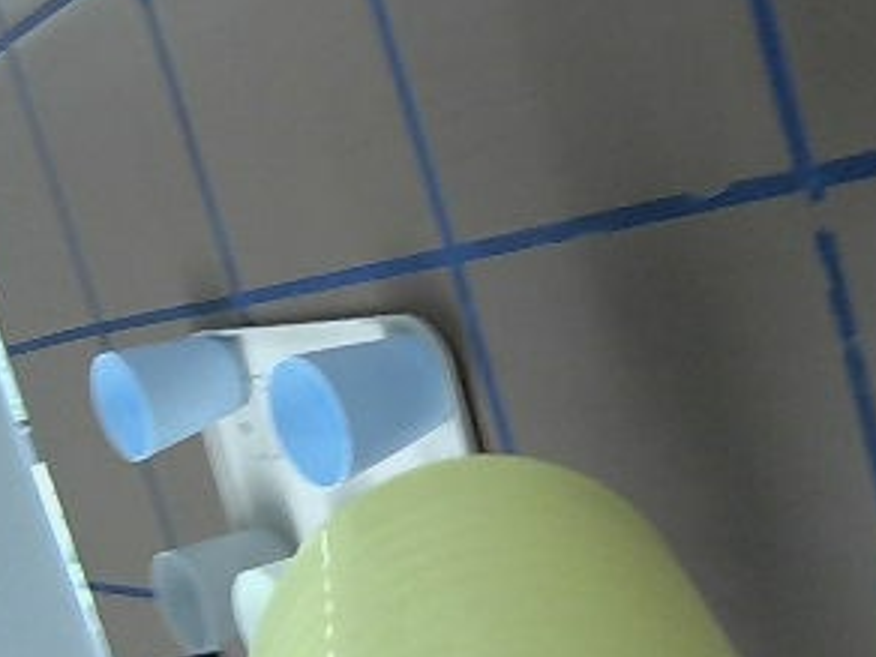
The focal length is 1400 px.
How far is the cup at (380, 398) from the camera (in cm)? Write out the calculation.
Physical size: about 10.2 cm
Endpoints: (277, 433), (448, 376)
Size in pixels = sqrt((448 - 277)^2 + (433 - 376)^2) = 180 px
Depth = focal length * physical size / size in pixels = 1400 * 10.2 / 180 = 79.3 cm
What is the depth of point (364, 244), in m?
0.815
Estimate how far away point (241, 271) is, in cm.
93.7
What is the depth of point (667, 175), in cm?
61.9
